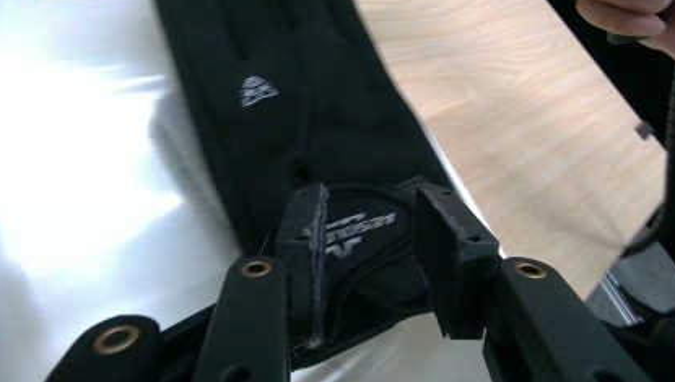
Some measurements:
(1) what's the real distance the spot at (472, 34) to the spot at (272, 99)
Roughly is fine.
Solution: around 37 cm
(2) Camera-to-spot at (472, 34) range? Roughly is fine.
Solution: around 44 cm
(3) Where along the depth axis is the spot at (495, 168), counting from the camera? Roughly is fine.
Solution: around 35 cm
(4) What distance is the spot at (410, 122) from the camera at? Roughly is fine.
Solution: around 17 cm
(5) Find the distance between the spot at (456, 312) and the camera. Roughly is fine.
Solution: around 8 cm
(6) depth from camera for the spot at (461, 106)
Roughly is fine.
Solution: around 37 cm
(7) Tell which is farther away: the spot at (272, 99) or the spot at (544, 56).
Solution: the spot at (544, 56)
